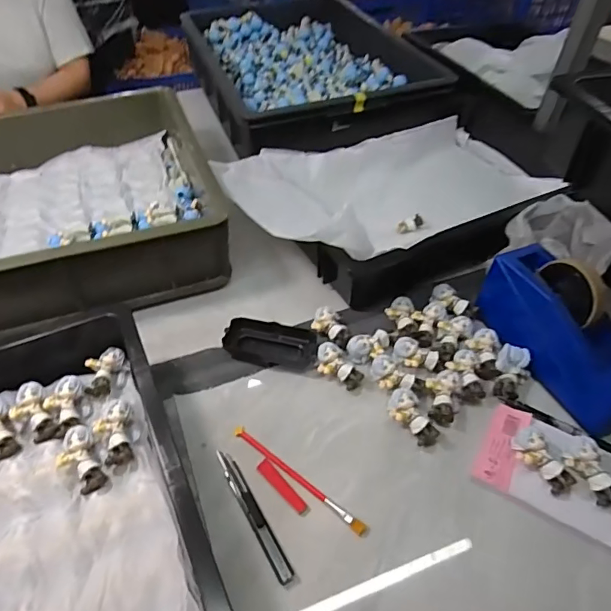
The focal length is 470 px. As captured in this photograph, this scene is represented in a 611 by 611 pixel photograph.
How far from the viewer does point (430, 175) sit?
2.659ft

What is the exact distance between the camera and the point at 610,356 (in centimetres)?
49.6

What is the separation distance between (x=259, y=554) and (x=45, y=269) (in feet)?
1.292

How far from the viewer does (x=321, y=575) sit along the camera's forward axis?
416mm

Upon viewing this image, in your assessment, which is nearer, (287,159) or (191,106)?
(287,159)

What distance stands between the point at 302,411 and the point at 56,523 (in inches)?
10.32

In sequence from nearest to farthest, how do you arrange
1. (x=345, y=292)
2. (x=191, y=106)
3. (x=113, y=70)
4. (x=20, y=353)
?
1. (x=20, y=353)
2. (x=345, y=292)
3. (x=191, y=106)
4. (x=113, y=70)

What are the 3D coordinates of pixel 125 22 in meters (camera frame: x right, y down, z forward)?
(-0.758, -1.188, 1.969)

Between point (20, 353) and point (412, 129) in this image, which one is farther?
point (412, 129)

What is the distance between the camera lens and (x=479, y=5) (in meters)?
2.227

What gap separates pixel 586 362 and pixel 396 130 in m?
0.515

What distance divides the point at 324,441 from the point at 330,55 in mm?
892

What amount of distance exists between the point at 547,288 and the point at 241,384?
1.175 ft

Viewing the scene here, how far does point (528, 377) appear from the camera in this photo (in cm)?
56.6

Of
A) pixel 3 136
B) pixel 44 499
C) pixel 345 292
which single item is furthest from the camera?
pixel 3 136

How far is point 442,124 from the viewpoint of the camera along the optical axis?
33.95 inches

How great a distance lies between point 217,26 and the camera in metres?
1.111

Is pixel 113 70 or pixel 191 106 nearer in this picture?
pixel 191 106

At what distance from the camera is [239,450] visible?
0.492 metres

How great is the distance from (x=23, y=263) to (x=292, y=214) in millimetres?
326

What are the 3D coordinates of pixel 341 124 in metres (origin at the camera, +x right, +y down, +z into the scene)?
(0.060, -0.311, 0.825)

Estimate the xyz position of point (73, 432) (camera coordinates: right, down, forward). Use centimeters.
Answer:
(-22.1, 12.1, 43.8)

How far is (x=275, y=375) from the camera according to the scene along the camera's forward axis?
1.844ft
